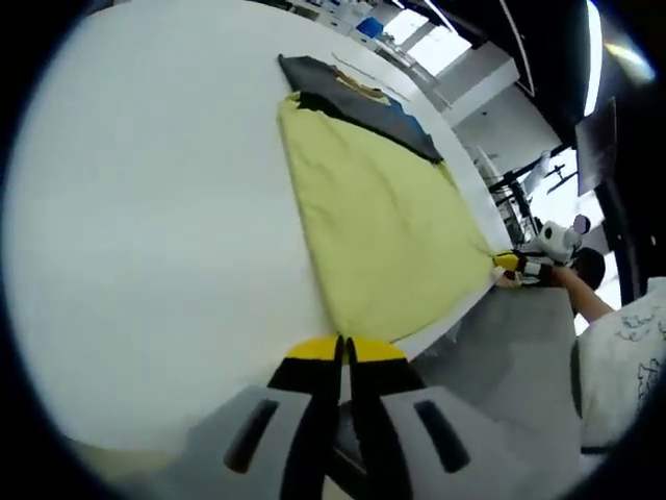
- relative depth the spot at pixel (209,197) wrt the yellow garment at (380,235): -0.077 metres.
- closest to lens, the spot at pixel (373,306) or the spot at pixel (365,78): The spot at pixel (373,306).
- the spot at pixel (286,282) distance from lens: 0.128 metres.
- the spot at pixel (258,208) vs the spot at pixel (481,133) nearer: The spot at pixel (258,208).
